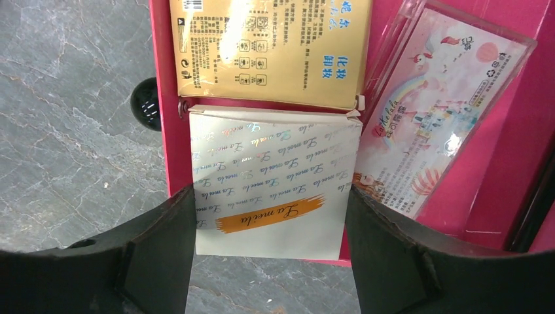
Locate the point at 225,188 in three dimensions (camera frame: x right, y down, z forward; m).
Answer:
(-0.023, 0.014, 0.131)

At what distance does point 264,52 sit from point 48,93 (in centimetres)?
15.5

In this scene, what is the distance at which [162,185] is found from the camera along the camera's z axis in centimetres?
22.2

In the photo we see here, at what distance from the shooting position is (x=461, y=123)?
0.482 feet

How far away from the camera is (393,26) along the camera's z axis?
13.7cm

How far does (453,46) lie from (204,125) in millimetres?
124

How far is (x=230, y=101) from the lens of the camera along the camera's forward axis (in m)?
0.145

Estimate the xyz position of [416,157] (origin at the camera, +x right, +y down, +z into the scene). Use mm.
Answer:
(78, 0, 156)

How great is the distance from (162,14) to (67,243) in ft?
0.678

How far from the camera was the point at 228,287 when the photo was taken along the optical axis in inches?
10.76

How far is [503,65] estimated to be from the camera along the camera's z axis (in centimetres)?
13.6

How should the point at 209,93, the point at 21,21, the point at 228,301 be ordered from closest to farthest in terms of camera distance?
the point at 209,93, the point at 21,21, the point at 228,301

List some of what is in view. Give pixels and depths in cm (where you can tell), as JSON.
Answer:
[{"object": "clear pastel pack", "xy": [438, 118]}, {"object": "pink drawer", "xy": [175, 147], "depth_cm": 15.0}, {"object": "yellow packet", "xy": [268, 46], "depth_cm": 12.9}, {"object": "white square card", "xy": [275, 183], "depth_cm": 13.0}]

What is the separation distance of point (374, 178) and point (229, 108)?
0.304 ft

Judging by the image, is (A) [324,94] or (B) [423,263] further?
(A) [324,94]

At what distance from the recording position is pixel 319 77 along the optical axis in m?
0.132

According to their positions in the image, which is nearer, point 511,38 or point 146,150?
point 511,38

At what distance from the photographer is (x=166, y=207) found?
10.7 centimetres
